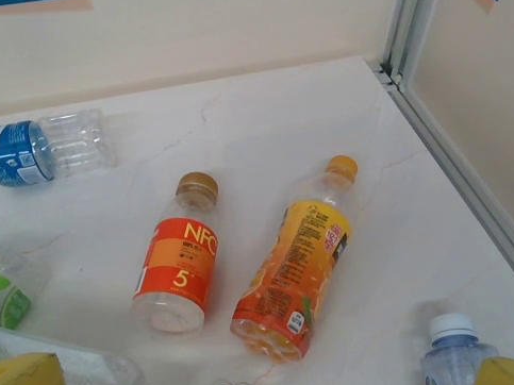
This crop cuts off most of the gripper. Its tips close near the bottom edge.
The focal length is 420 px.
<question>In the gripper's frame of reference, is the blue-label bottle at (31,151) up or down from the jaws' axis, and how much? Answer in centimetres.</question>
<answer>down 4.7</answer>
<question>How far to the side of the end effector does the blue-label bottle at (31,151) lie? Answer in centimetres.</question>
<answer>left 23.6</answer>
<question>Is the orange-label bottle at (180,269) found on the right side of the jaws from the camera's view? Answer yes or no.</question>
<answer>no</answer>
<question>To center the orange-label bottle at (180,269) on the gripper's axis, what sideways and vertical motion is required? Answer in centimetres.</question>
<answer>left 6.7 / down 10.3</answer>
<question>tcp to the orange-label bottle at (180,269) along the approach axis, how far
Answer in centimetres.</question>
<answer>20.6</answer>
